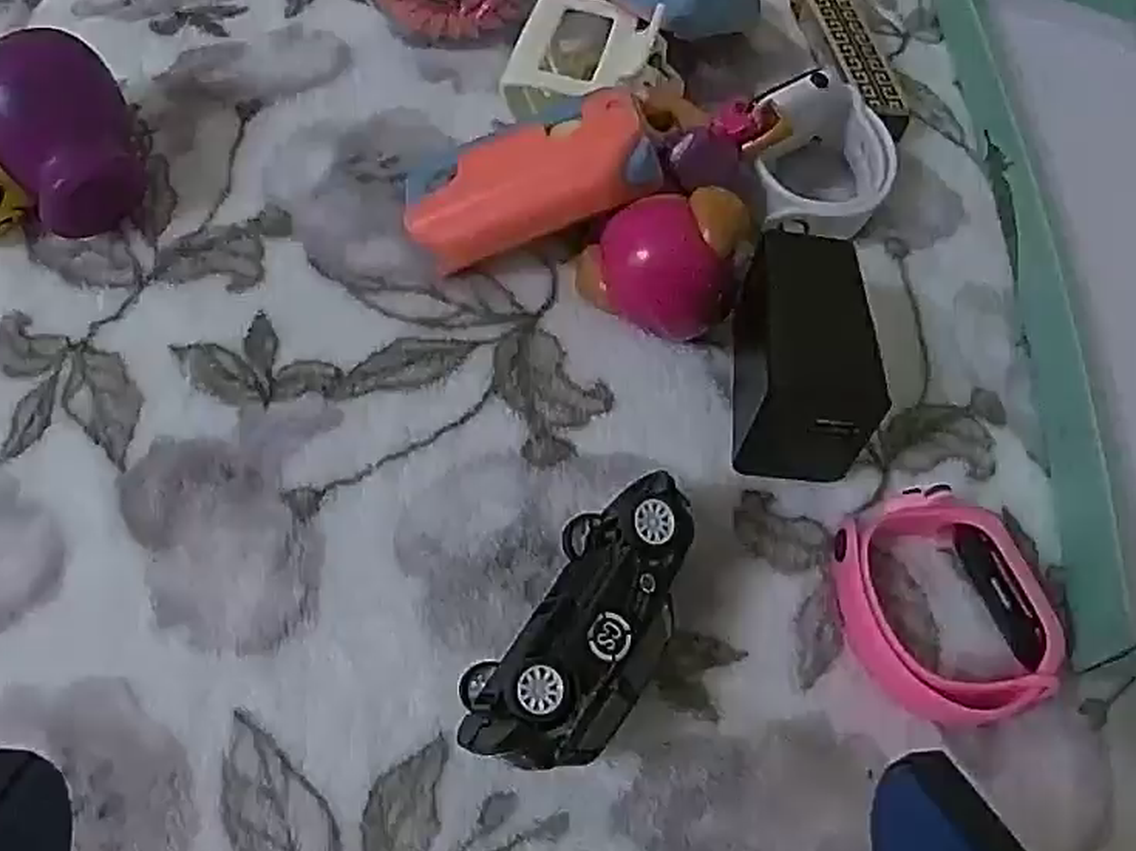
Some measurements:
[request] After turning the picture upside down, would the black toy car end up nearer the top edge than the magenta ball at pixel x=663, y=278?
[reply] Yes
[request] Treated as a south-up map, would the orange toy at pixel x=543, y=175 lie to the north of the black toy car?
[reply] No
